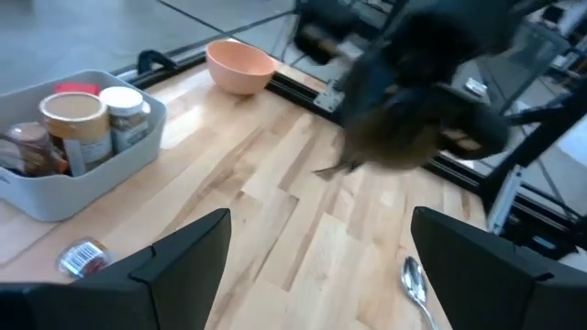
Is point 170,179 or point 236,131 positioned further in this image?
point 236,131

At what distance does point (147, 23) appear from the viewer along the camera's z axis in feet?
9.16

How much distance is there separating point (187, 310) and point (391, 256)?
0.44 meters

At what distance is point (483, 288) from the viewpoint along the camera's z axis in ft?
0.24

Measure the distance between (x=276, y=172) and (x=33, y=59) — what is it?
7.550ft

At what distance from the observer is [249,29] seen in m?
3.46

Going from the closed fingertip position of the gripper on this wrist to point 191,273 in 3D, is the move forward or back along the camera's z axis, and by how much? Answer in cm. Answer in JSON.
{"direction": "back", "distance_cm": 3.4}

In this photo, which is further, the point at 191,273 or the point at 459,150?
the point at 459,150

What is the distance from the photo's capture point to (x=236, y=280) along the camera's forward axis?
1.161 ft

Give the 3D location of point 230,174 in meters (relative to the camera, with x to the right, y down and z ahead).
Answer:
(-0.105, 0.011, 0.477)

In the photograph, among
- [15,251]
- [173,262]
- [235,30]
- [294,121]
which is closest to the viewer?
[173,262]

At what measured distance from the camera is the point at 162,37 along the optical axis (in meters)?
2.70

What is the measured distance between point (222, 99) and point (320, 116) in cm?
22.8

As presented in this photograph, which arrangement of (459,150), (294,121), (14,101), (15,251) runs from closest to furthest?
(459,150) < (15,251) < (14,101) < (294,121)

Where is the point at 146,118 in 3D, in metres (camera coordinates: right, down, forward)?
(-0.197, -0.065, 0.389)

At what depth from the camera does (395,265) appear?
1.473 feet

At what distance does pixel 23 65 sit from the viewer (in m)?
1.84

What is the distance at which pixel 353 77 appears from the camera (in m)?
0.22

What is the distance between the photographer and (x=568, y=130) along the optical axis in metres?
0.55

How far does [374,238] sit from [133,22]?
3.13 meters

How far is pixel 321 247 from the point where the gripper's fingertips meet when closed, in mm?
336

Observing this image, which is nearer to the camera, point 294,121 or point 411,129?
point 411,129

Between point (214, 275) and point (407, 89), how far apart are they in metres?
0.19

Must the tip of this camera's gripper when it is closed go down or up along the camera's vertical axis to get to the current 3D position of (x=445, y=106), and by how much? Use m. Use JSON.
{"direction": "up", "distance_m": 0.063}

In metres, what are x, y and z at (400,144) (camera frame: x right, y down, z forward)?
(0.079, -0.018, 0.225)

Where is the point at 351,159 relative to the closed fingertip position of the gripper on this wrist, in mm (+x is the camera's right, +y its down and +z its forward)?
(32, -25, 117)

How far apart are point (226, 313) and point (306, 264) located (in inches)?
4.85
